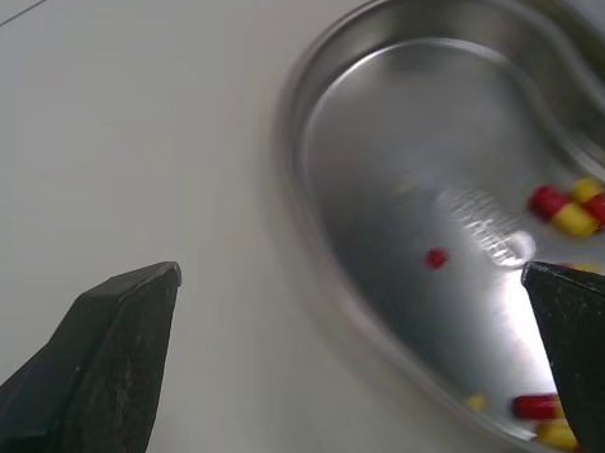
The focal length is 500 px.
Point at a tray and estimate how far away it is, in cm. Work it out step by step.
Pixel: (442, 103)
Edges: (376, 350), (604, 88)
Apparent span = sqrt((604 - 376)**2 + (350 - 88)**2) = 347 px
Physical span ~ 12.3 cm
Depth = focal length * physical span / apparent span = 500 * 12.3 / 347 = 17.7 cm
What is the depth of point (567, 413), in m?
0.085
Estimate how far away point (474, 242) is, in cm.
17.9
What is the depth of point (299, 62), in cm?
19.1
